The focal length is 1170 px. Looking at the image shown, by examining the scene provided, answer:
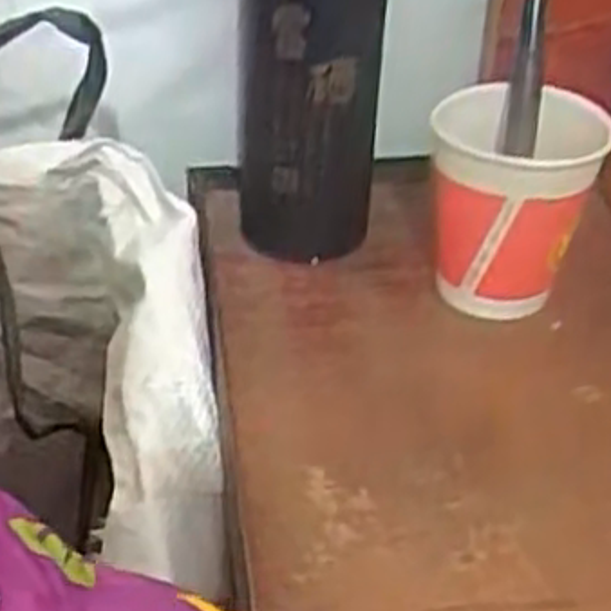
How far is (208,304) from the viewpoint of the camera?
1.813ft

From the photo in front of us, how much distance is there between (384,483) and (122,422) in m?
0.126

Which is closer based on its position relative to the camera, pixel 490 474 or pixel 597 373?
pixel 490 474

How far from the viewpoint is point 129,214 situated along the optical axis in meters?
0.568

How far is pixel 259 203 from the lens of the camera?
2.038 feet

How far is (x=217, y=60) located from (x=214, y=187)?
67 millimetres

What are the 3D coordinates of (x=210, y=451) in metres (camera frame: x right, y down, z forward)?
(-0.041, 0.062, 0.498)

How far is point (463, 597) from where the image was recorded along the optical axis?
413 millimetres

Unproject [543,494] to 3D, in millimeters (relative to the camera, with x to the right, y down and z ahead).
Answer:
(92, 74, 459)

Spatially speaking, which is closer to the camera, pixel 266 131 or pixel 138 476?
pixel 138 476

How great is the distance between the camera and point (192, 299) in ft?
1.761

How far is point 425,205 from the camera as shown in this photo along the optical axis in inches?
24.65

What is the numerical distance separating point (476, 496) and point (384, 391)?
2.89 inches

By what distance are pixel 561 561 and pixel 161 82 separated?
0.346 metres

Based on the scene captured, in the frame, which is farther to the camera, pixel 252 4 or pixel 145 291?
pixel 252 4

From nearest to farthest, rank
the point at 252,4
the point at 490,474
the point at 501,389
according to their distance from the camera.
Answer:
1. the point at 490,474
2. the point at 501,389
3. the point at 252,4

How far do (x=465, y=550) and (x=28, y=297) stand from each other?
11.09 inches

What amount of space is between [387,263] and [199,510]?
6.77 inches

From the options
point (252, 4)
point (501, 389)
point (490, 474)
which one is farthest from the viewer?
point (252, 4)

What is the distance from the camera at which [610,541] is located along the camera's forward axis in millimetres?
442

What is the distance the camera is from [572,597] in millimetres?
416

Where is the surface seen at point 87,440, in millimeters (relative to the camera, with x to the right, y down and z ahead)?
(-121, 75, 642)

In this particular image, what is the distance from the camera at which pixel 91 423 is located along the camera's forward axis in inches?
25.25
